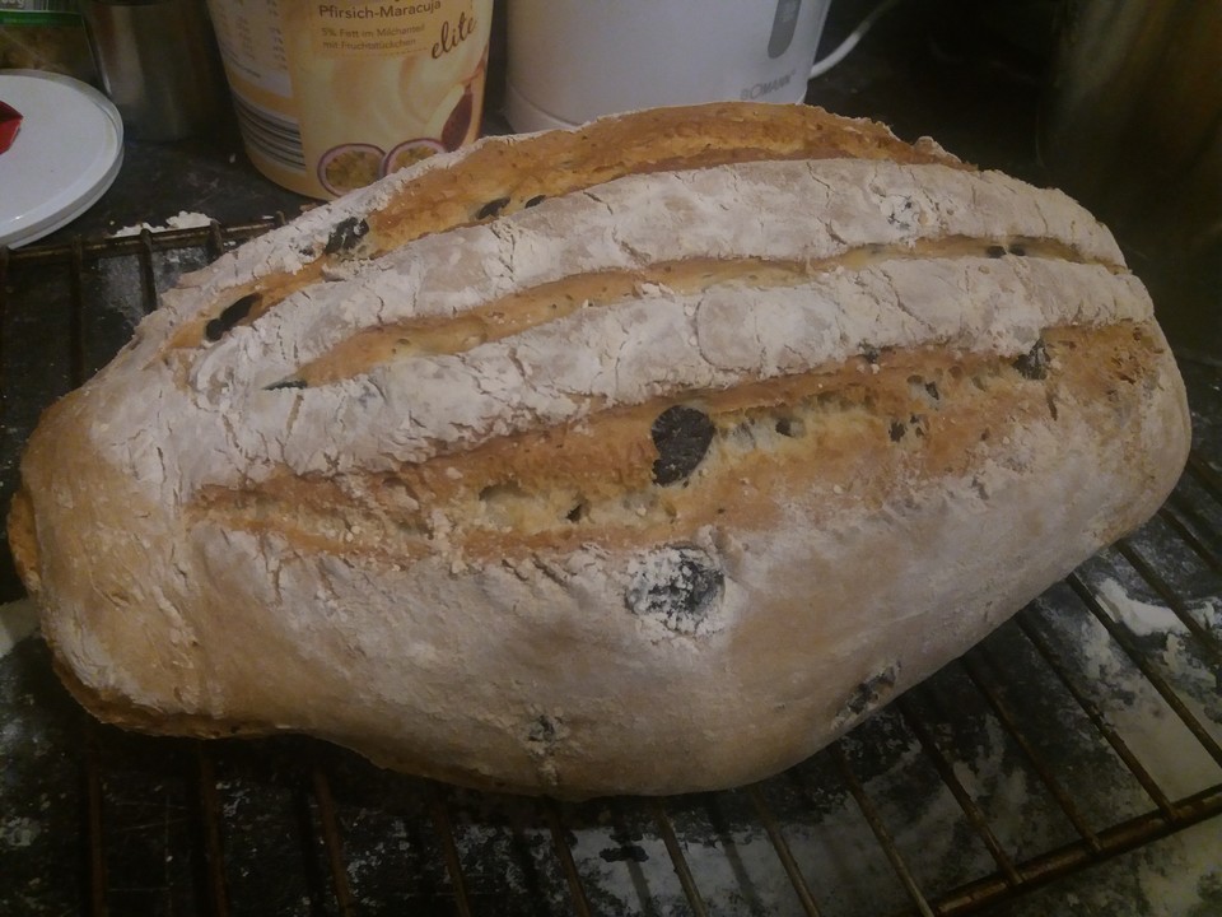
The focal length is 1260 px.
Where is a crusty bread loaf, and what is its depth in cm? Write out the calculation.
Position in the image: (598, 452)
Edge pixels: (19, 559), (1169, 354)
Size in the image = √((1169 - 19)² + (559 - 354)²) = 1168 px
Actual size ≈ 29.0 cm
Depth = focal length · actual size / size in the image = 1260 · 29.0 / 1168 = 31.3 cm
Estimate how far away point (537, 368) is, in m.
0.31
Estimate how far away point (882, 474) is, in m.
0.32
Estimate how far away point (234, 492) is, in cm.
30.4
